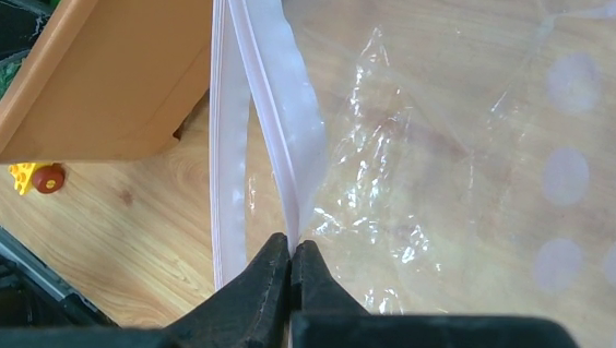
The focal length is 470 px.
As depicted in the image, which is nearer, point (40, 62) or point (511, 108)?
point (40, 62)

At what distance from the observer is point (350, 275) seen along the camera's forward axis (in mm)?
332

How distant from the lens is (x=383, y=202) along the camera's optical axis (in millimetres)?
322

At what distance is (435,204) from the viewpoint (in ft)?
1.003

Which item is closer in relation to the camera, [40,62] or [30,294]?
[40,62]

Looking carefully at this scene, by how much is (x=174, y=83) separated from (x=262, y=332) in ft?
0.945

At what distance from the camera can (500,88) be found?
0.290 m

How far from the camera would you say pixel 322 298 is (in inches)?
3.61

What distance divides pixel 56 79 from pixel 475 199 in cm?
25.4

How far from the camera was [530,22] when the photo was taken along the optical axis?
0.283 meters

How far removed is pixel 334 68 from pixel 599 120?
0.172 metres

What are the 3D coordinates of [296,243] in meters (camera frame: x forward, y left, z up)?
(0.130, 0.003, -0.020)

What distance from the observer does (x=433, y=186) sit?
1.008ft

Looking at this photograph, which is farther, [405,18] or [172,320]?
[172,320]

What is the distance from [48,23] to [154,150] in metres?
0.164

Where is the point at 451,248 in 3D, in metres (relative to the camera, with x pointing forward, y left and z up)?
(0.300, -0.093, -0.048)

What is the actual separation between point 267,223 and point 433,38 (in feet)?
0.591

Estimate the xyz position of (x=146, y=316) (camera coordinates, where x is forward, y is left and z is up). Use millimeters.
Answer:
(424, 147, -131)

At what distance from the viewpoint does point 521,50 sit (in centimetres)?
28.5

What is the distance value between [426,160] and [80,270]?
1.188 feet

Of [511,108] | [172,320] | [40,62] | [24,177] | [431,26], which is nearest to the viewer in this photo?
[40,62]

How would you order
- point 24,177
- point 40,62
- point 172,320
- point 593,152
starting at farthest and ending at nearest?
1. point 24,177
2. point 172,320
3. point 593,152
4. point 40,62

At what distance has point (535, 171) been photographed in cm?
27.9
